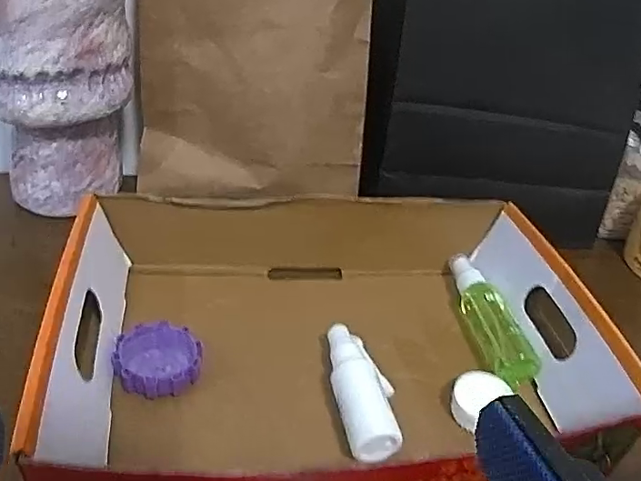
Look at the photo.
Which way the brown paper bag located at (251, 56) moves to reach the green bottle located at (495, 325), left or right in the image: right.
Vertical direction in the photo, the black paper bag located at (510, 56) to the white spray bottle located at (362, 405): down.
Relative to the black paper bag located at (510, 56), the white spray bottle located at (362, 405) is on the left in the image.
